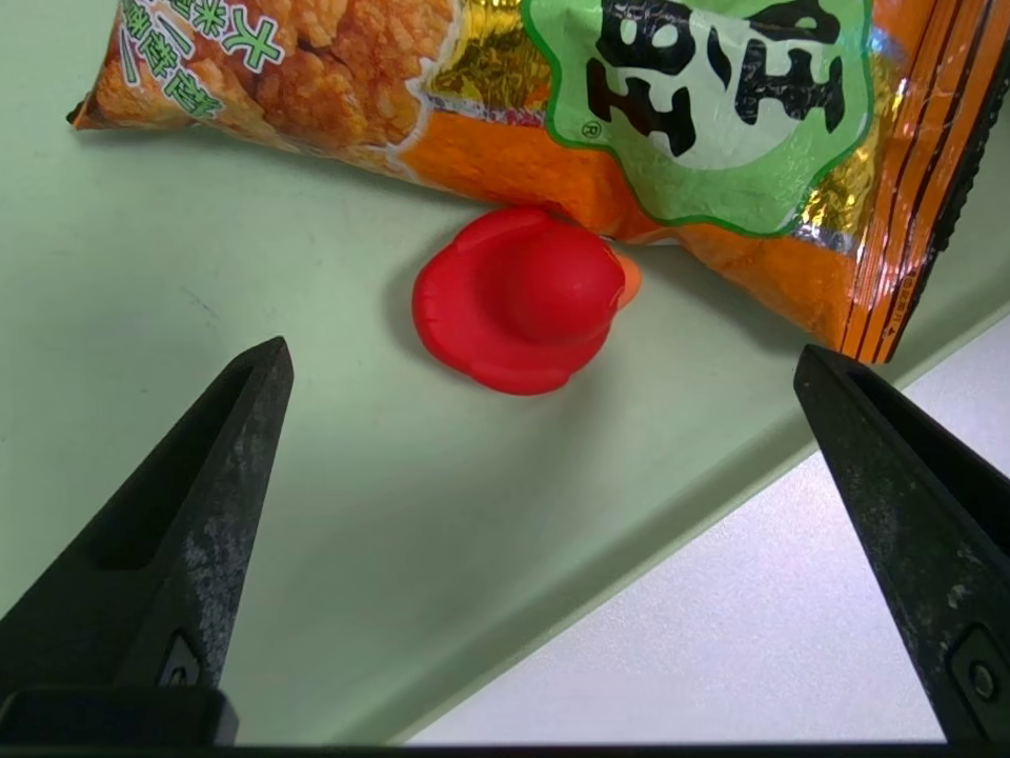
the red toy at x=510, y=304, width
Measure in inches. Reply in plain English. The span of the red toy at x=510, y=304 from edge to edge is 1.8 inches.
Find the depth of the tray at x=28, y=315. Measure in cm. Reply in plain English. The camera sees the tray at x=28, y=315 at a depth of 18.1 centimeters.
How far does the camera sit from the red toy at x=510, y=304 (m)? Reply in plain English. The distance between the lens and the red toy at x=510, y=304 is 0.154 meters.
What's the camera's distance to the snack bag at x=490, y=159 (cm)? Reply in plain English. The distance from the camera to the snack bag at x=490, y=159 is 15.1 centimeters.
